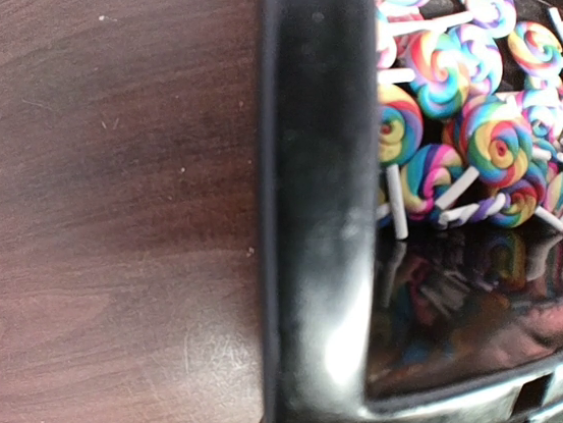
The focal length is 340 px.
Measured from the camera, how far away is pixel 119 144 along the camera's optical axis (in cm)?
14.7

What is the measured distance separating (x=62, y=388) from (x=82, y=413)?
1.9 cm

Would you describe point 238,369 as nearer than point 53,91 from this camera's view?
No

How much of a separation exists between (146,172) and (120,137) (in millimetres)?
21

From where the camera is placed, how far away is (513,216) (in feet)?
0.50

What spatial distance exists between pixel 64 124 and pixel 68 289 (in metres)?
0.08

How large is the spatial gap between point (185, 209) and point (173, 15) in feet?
0.31

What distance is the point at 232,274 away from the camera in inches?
6.38

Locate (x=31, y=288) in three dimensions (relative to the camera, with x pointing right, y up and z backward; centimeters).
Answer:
(-13.2, -3.8, -14.4)

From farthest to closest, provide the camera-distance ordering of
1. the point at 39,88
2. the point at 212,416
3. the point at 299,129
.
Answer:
1. the point at 212,416
2. the point at 39,88
3. the point at 299,129

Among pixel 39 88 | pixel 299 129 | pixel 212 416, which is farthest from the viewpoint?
pixel 212 416

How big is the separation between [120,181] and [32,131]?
5.7cm

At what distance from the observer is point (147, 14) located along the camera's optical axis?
5.59 inches

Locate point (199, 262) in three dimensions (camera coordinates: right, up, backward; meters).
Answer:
(-0.039, -0.024, -0.159)

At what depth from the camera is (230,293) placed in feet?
0.53

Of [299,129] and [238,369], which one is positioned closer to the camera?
[299,129]

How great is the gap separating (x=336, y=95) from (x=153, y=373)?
0.17 m

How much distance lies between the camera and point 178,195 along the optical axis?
0.15 meters

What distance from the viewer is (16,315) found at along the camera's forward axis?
14.3 cm

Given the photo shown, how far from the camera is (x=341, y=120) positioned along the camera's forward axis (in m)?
0.05

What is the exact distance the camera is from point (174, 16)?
144 mm

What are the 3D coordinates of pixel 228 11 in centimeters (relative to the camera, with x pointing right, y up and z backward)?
(-2.7, 9.8, -14.9)
